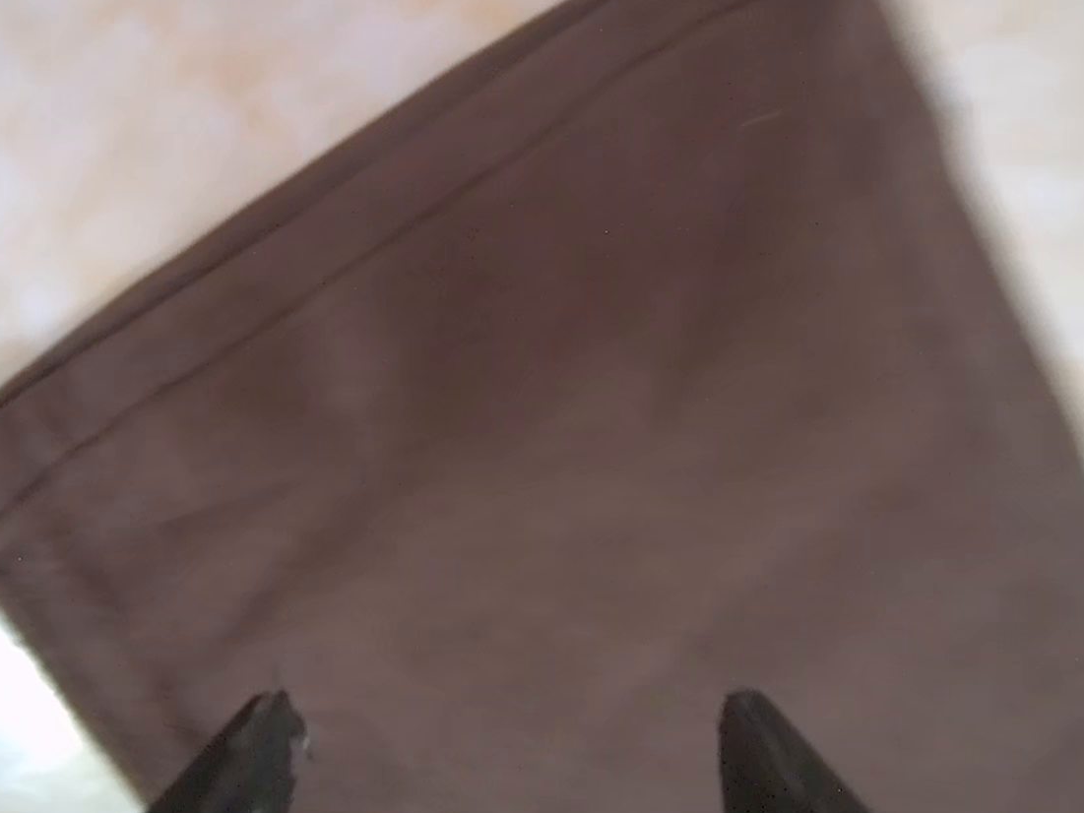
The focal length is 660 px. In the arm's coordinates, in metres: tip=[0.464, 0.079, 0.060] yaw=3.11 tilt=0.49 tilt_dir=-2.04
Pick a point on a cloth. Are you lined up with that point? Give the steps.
Cloth: pixel (574, 425)
Spot straight below the gripper: (455, 608)
Gap right in the picture ≈ 0.026 m
Gap up in the picture ≈ 0.035 m
Picture right, in the arm's axes = (cos(yaw), sin(yaw)) = (cos(3.11), sin(3.11)) = (-1.000, 0.032)
Picture up, in the arm's axes = (-sin(yaw), cos(yaw)) = (-0.032, -1.000)
Move = gap right × picture right + gap up × picture up = 0.026 × (-1.000, 0.032) + 0.035 × (-0.032, -1.000) = (-0.027, -0.034) m
New position = tip + move = (0.464, 0.079) + (-0.027, -0.034) = (0.437, 0.045) m
Length of the move = √((-0.027)² + (-0.034)²) = 0.043 m
Lined up (within 0.02 m)? 0.043 ≥ 0.02, so no
